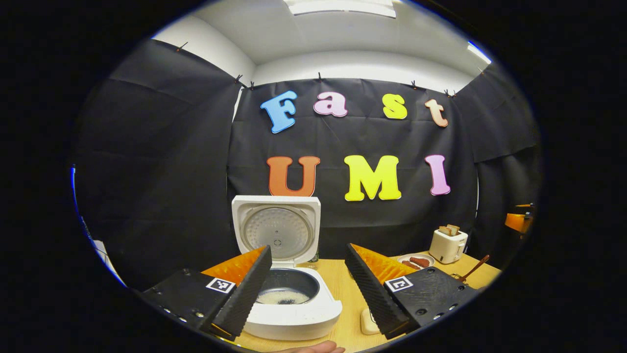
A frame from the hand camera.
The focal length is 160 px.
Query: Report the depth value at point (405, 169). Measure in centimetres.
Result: 87.2
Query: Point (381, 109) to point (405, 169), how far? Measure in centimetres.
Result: 49.7
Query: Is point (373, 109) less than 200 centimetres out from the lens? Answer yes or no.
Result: yes
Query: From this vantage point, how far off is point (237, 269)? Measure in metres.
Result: 0.088
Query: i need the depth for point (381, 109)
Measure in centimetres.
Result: 92.0
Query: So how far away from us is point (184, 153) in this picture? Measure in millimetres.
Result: 615
